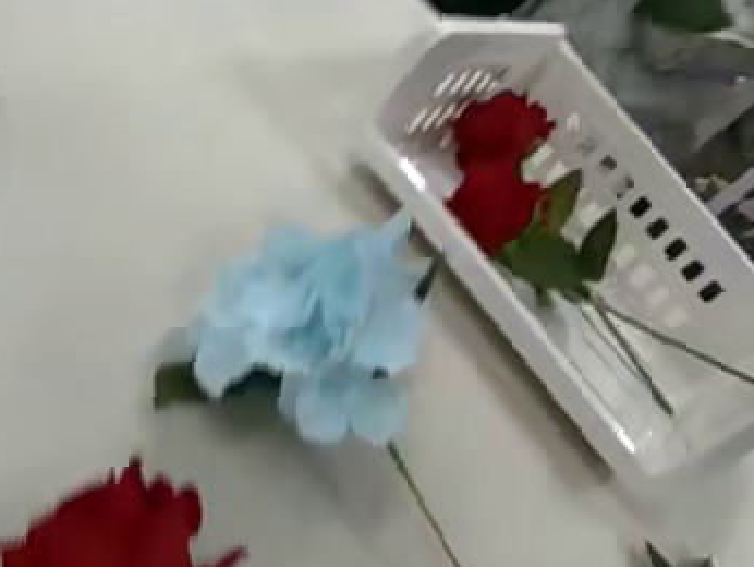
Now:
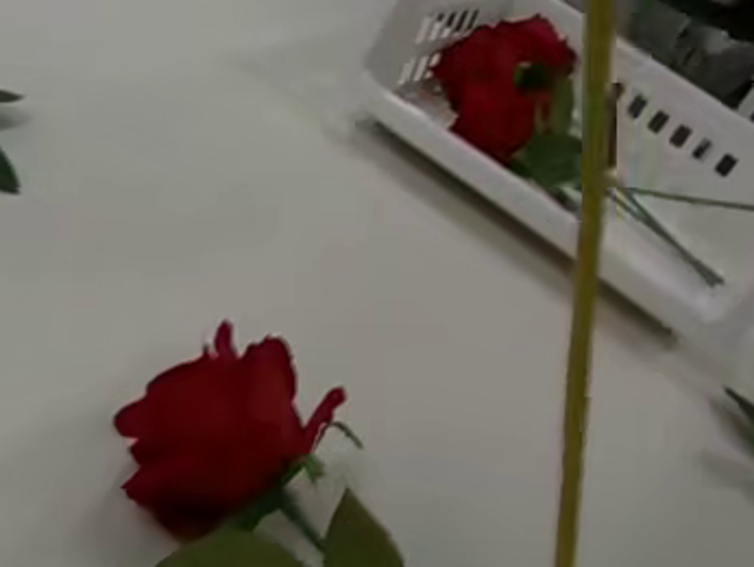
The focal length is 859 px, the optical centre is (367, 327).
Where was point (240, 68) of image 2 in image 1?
[245, 78]
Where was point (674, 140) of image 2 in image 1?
[668, 252]
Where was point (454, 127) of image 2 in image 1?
[450, 201]
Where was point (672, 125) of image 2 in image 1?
[670, 235]
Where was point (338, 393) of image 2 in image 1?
[241, 551]
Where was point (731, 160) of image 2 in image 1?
[717, 287]
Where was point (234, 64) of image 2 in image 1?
[240, 71]
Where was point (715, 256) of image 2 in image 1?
[675, 382]
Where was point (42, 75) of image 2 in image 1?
[24, 54]
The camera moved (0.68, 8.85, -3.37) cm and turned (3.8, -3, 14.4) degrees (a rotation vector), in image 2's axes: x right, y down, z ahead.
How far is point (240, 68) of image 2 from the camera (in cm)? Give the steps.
In image 1: (245, 78)
Lens distortion: small
Without the rotation = (245, 78) rotated by (-3.8, 3, -14.4) degrees = (242, 171)
Parallax in y = 171 - 68 = 103 px
Pixels from centre = 171 - 327 = -156 px
Depth = (focal length * move down - pixels from centre * move ahead) / parallax = (859 * 8.85 - (-156) * (-3.37)) / 103 = (7602.15 - 525.72) / 103 = 7076.43 / 103 = 68.7 cm
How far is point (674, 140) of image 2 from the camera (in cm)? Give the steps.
In image 1: (668, 252)
Lens distortion: small
Without the rotation = (668, 252) rotated by (-3.8, 3, -14.4) degrees = (695, 229)
Parallax in y = 229 - 140 = 89 px
Pixels from centre = 229 - 327 = -98 px
Depth = (focal length * move down - pixels from centre * move ahead) / parallax = (859 * 8.85 - (-98) * (-3.37)) / 89 = (7602.15 - 330.26) / 89 = 7271.89 / 89 = 81.7 cm
